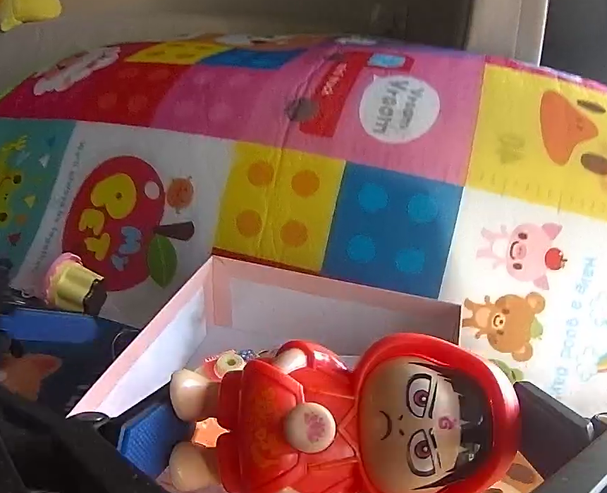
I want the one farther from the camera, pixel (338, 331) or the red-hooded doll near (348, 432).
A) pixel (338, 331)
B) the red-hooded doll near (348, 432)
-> A
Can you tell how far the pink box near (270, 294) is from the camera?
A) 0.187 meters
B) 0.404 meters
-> B
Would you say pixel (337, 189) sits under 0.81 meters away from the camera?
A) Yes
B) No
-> A
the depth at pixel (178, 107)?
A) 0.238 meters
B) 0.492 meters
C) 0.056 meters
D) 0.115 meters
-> B
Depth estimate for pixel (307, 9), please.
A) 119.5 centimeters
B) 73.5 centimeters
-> A
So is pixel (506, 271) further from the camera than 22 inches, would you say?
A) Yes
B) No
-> B
